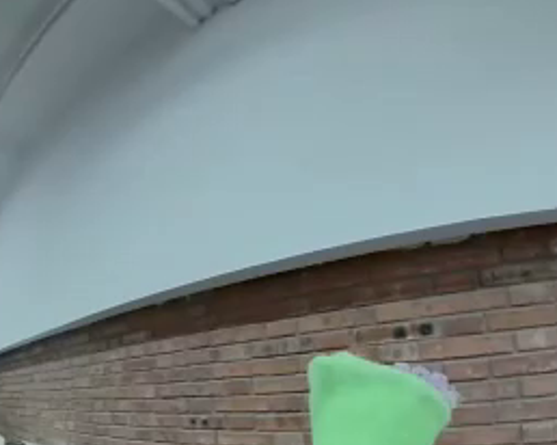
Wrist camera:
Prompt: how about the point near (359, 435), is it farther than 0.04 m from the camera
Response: yes

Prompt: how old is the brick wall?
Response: Can't tell from the photo.

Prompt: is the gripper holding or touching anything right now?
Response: I can't tell, since no gripper fingers are clearly identifiable in view.

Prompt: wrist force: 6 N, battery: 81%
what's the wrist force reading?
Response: 6 N

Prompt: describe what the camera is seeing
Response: A brick wall with a wide, smooth pale blue-grey surface above it, and a bright green object with something bumpy and light purple beside it at the bottom of the view.

